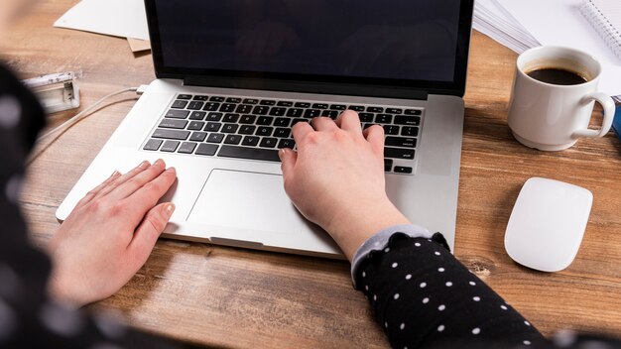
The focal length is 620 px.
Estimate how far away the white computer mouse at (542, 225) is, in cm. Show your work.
Edges: (561, 181), (533, 269)
Actual size ≈ 10.0 cm
Size in pixels = sqrt((561 - 533)^2 + (269 - 181)^2) = 92 px
Depth = focal length * actual size / size in pixels = 620 * 10.0 / 92 = 67.4 cm
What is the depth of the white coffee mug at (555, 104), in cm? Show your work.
Edges: (508, 103), (614, 103)
Actual size ≈ 13.6 cm
Size in pixels = 614 - 508 = 106 px
Depth = focal length * actual size / size in pixels = 620 * 13.6 / 106 = 79.5 cm
